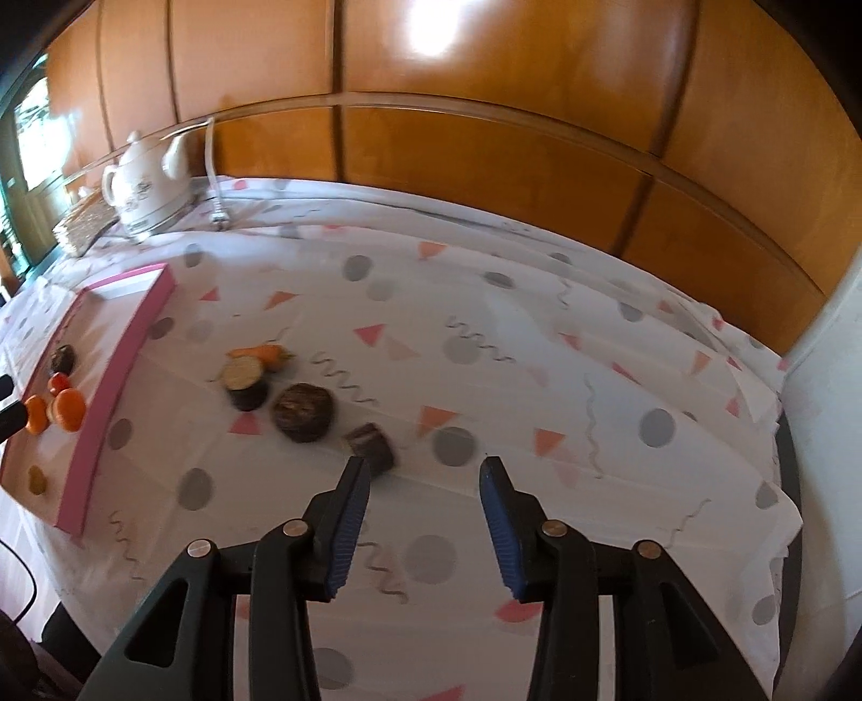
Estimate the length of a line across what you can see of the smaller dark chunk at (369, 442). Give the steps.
Real size ≈ 3.2 cm
Edge pixels: (360, 426), (385, 472)
Size in pixels = sqrt((385 - 360)^2 + (472 - 426)^2) = 52 px
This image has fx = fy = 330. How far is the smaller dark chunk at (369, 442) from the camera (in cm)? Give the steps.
Distance from the camera = focal length * real size / size in pixels = 330 * 3.2 / 52 = 20.3 cm
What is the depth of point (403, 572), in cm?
17.2
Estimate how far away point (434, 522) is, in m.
0.193
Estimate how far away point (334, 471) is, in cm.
20.7
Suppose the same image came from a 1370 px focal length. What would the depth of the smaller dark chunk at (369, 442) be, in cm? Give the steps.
Distance from the camera = focal length * real size / size in pixels = 1370 * 3.2 / 52 = 84.3 cm
